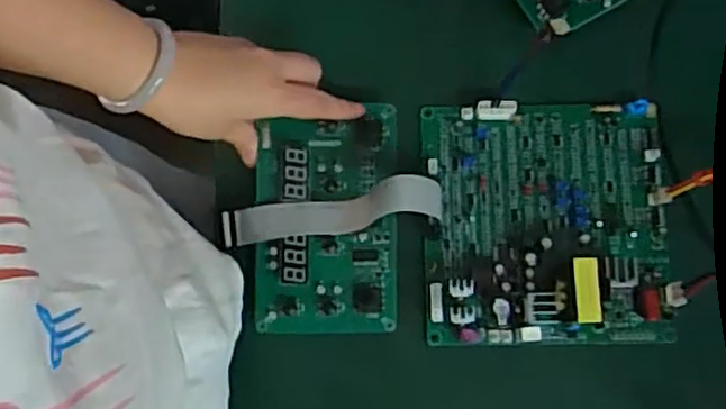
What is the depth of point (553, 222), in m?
0.512
